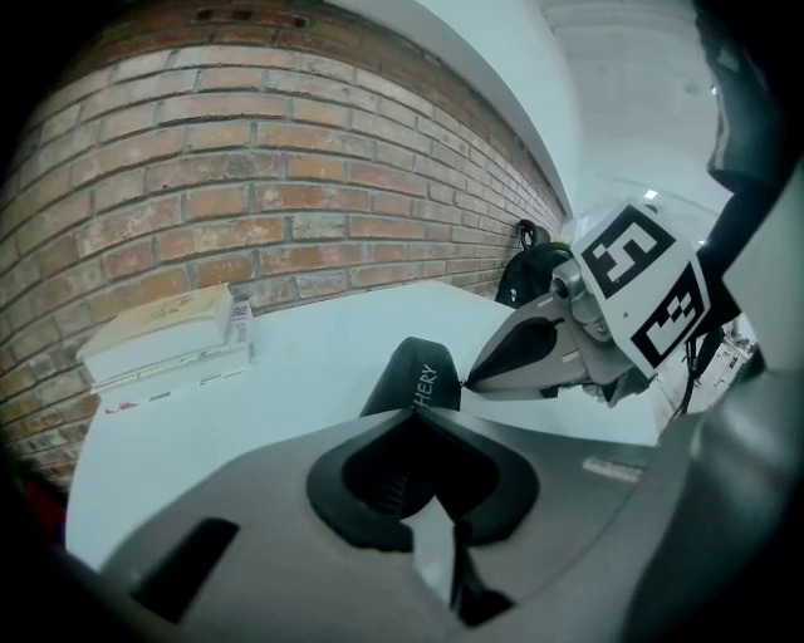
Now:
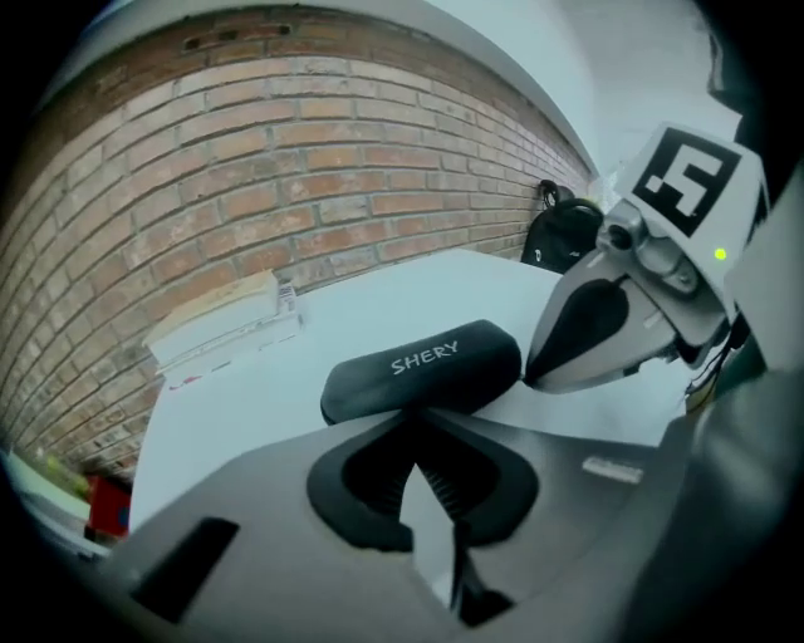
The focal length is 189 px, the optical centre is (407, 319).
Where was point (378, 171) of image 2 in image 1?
[363, 190]
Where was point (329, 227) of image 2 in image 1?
[300, 244]
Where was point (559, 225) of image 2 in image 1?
[536, 267]
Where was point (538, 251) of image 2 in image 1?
[513, 291]
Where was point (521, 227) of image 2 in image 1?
[496, 264]
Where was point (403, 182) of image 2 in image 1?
[387, 206]
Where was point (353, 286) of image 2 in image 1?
[318, 313]
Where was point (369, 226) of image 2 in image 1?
[345, 248]
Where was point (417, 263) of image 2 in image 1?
[391, 292]
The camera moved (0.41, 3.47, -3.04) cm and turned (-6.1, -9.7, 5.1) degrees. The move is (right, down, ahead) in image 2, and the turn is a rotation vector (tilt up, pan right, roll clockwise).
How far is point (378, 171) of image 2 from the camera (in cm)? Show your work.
In image 1: (363, 190)
Lens distortion: too large to triangulate
Estimated depth ≈ 37.7 cm
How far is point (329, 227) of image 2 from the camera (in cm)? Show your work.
In image 1: (300, 244)
Lens distortion: too large to triangulate
Estimated depth ≈ 37.5 cm
